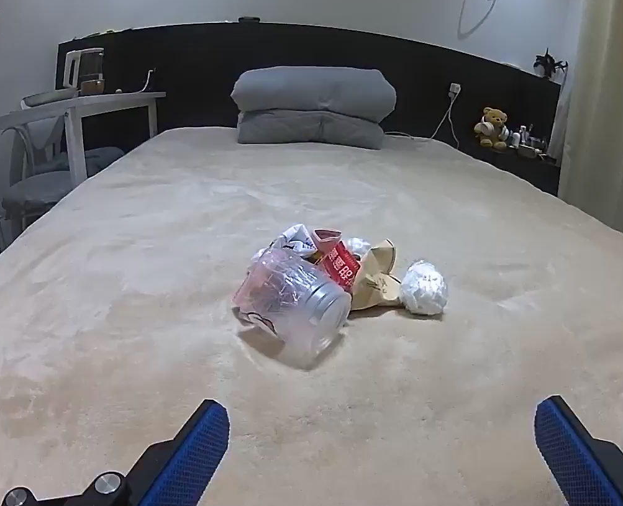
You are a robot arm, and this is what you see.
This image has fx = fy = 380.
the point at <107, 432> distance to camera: 21.8 centimeters.
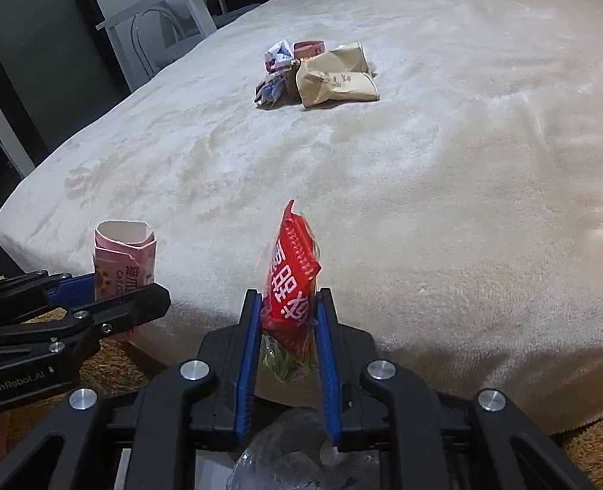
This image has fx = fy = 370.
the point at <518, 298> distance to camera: 18.9 centimeters.
